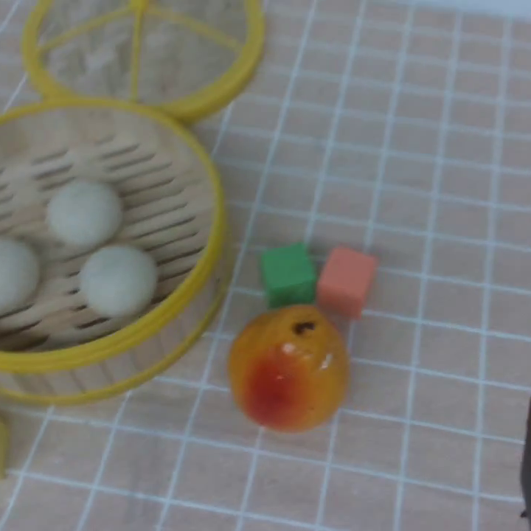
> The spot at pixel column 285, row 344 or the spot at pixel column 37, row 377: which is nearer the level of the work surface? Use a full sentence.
Of the spot at pixel column 285, row 344 and the spot at pixel column 37, row 377, the spot at pixel column 37, row 377 is lower.
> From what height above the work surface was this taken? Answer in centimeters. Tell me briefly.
The lens's height over the work surface is 44.3 centimeters.
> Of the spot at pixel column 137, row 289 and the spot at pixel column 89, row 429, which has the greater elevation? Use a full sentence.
The one that's higher is the spot at pixel column 137, row 289.
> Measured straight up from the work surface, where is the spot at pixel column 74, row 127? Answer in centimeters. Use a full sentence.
The spot at pixel column 74, row 127 is 4.3 centimeters above the work surface.
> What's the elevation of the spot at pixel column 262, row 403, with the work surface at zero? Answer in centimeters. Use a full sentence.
Measured up from the work surface, the spot at pixel column 262, row 403 is at 4.9 centimeters.
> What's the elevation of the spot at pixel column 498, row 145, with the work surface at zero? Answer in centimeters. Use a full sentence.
Relative to the work surface, the height of the spot at pixel column 498, row 145 is 0.0 centimeters.
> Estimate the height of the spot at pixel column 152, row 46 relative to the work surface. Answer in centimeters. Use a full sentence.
The spot at pixel column 152, row 46 is 3.1 centimeters above the work surface.
